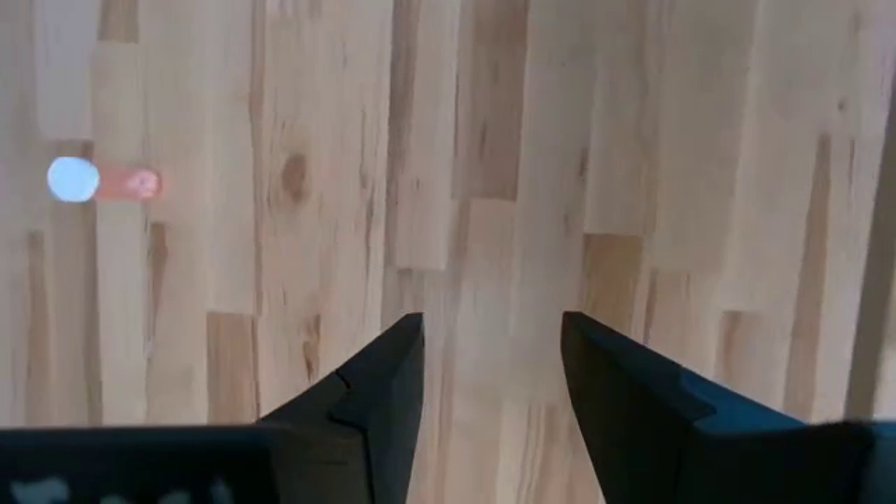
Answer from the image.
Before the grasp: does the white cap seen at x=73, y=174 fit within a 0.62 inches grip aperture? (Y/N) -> N.
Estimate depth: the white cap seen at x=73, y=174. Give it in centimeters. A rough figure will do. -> 27 centimeters.
